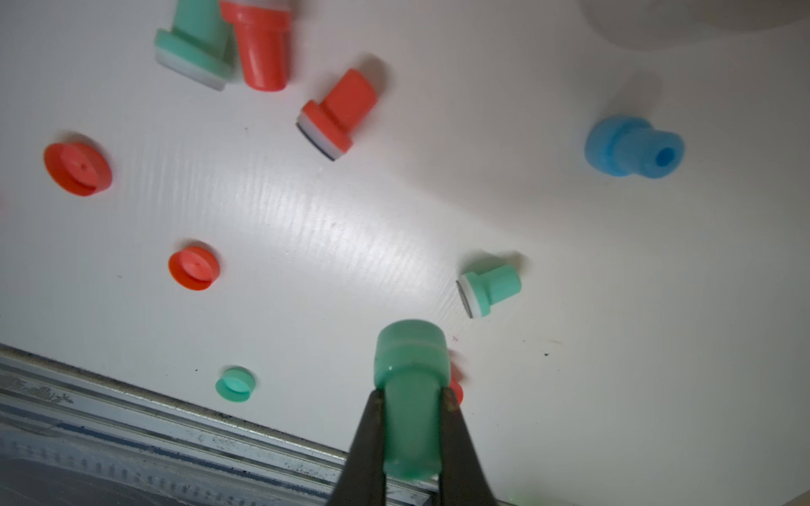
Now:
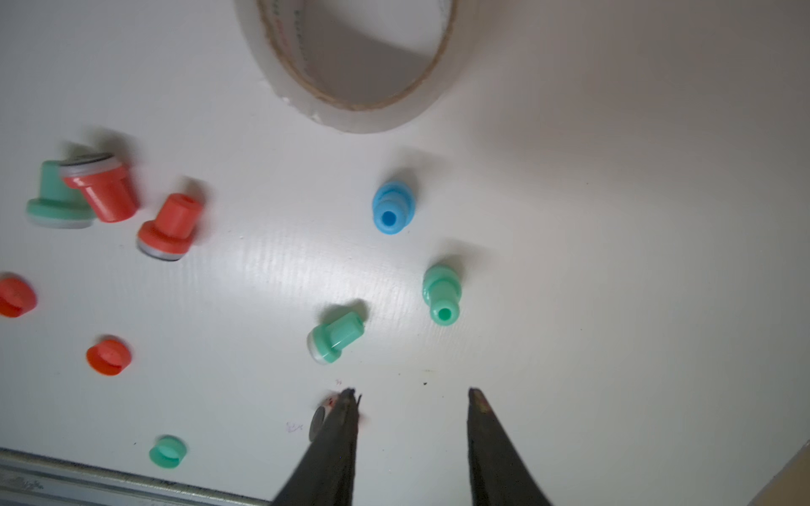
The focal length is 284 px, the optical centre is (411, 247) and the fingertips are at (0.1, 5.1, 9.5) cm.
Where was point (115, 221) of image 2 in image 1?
[264, 89]
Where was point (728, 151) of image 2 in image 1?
out of view
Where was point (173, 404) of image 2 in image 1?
[257, 334]
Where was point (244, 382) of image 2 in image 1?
[351, 323]
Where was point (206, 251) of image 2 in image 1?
[366, 158]
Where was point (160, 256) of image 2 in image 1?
[324, 148]
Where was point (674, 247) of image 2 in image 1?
out of view
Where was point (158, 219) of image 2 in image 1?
[331, 100]
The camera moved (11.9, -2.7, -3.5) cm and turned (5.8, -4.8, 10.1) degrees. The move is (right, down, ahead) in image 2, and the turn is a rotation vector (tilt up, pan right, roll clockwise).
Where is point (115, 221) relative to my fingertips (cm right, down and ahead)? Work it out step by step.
In image 1: (264, 89)
Lens distortion: small
Corrected for the turn = (264, 89) rotated by (-5.8, 4.8, -10.1) degrees = (278, 153)
Parallax in x = 278 − 115 = 163 px
Pixels from centre = 278 − 411 = -133 px
Depth = (focal length × move right − pixels from centre × move ahead) ÷ parallax = (284 × 11.9 − (-133) × (-3.5)) ÷ 163 = (3379.6 − 465.5) ÷ 163 = 2914.1 ÷ 163 = 17.9 cm
Right of the camera = (x − centre x) × depth ÷ focal length = (115 − 411) × 17.9 ÷ 284 = -18.7 cm
Down from the camera = (y − centre y) × depth ÷ focal length = (221 − 247) × 17.9 ÷ 284 = -1.6 cm
Offset = (right, down, depth) − fingertips = (-18.7, -1.6, 17.9) − (0.1, 5.1, 9.5) = (-18.8, -6.7, 8.4) cm
Between the fingers? no
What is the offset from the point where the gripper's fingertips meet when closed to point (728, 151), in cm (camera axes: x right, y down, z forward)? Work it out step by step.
In image 1: out of view, so can't triangulate
Estimated depth ≈ 17.4 cm
Right of the camera ≈ 19.5 cm
Down from the camera ≈ -5.5 cm
Offset = (right, down, depth) − fingertips = (19.5, -5.5, 17.4) − (0.1, 5.1, 9.5) = (19.4, -10.6, 7.9) cm
Between the fingers? no
